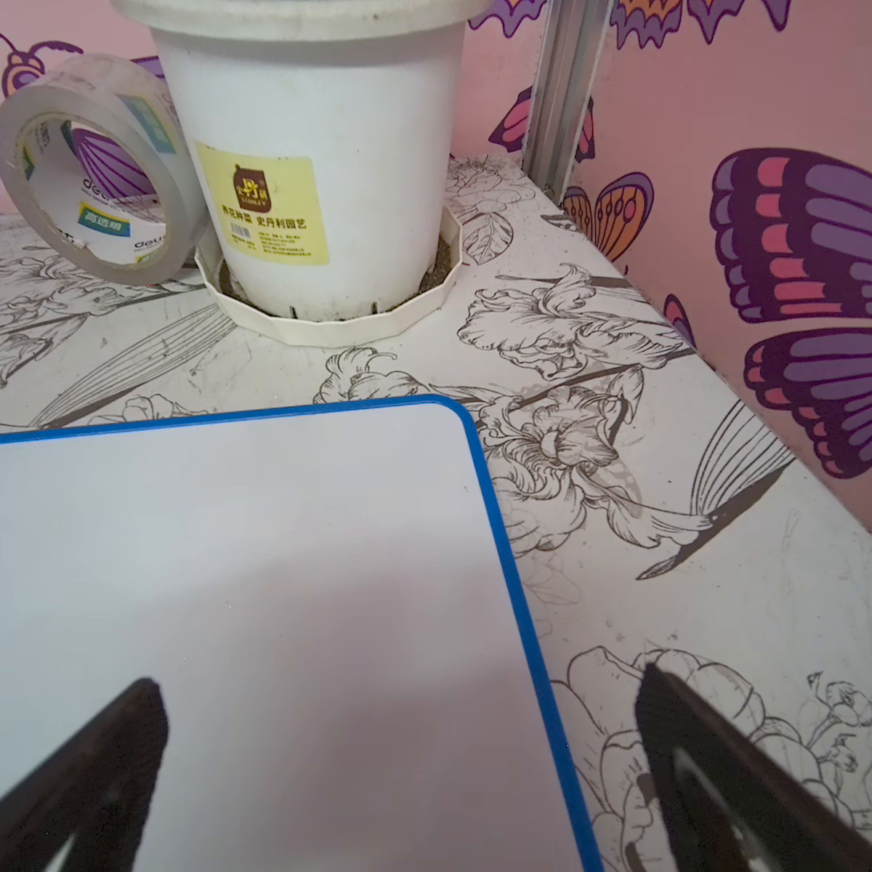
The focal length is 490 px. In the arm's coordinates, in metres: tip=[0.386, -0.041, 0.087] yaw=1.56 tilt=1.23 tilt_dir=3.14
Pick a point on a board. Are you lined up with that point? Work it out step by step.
Board: at (276, 561)
Where the gripper would land, going straight down: (406, 789)
Error right in the picture: about -0.052 m
Error up in the picture: about 0.069 m
Picture right, in the arm's axes = (cos(yaw), sin(yaw)) = (cos(1.56), sin(1.56)) = (0.011, 1.000)
Picture up, in the arm's axes = (-sin(yaw), cos(yaw)) = (-1.000, 0.011)
Move = error right * picture right + error up * picture up = -0.052 * (0.011, 1.000) + 0.069 * (-1.000, 0.011) = (-0.070, -0.051) m
New position = tip + move = (0.386, -0.041) + (-0.070, -0.051) = (0.316, -0.092) m
Distance to move = sqrt((-0.070)^2 + (-0.051)^2) = 0.087 m
Lined up (within 0.02 m)? 0.087 >= 0.02, so no
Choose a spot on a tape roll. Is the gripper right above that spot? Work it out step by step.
Tape roll: at (126, 231)
Where the gripper would land, going straight down: (406, 789)
Error right in the picture: about -0.182 m
Error up in the picture: about 0.272 m
Picture right, in the arm's axes = (cos(yaw), sin(yaw)) = (cos(1.56), sin(1.56)) = (0.011, 1.000)
Picture up, in the arm's axes = (-sin(yaw), cos(yaw)) = (-1.000, 0.011)
Move = error right * picture right + error up * picture up = -0.182 * (0.011, 1.000) + 0.272 * (-1.000, 0.011) = (-0.274, -0.179) m
New position = tip + move = (0.386, -0.041) + (-0.274, -0.179) = (0.112, -0.220) m
Distance to move = sqrt((-0.274)^2 + (-0.179)^2) = 0.327 m
Lined up (within 0.02 m)? 0.327 >= 0.02, so no
